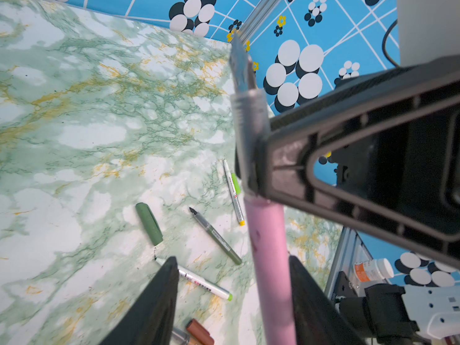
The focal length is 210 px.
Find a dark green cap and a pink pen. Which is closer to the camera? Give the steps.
Dark green cap: pixel (151, 225), depth ~ 27.9 cm
Pink pen: pixel (278, 295), depth ~ 6.9 cm
Depths: 6.9 < 27.9
Answer: pink pen
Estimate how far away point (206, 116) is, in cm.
47.6
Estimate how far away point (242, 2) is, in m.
0.66
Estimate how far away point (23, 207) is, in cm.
21.6
